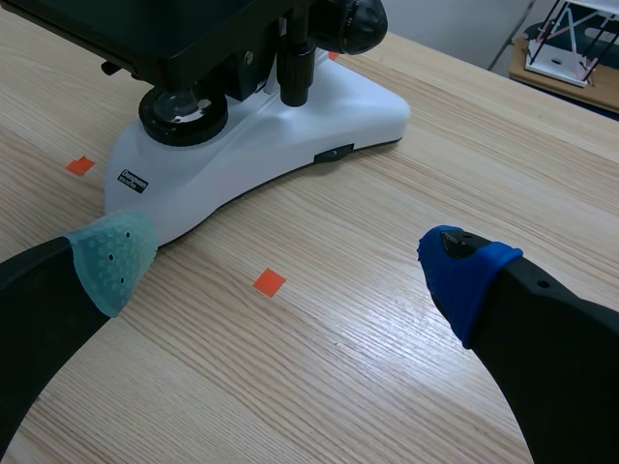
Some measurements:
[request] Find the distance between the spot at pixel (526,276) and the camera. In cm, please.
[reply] The camera is 8.1 centimeters from the spot at pixel (526,276).
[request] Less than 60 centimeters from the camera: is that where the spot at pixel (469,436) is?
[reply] yes
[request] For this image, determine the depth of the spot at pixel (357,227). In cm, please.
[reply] Roughly 33.9 centimeters from the viewpoint.
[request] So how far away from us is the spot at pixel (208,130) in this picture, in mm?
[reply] About 273 millimeters from the camera.
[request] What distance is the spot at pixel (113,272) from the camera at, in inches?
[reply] I'd estimate 4.0 inches.
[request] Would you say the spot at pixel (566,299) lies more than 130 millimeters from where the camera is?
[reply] no
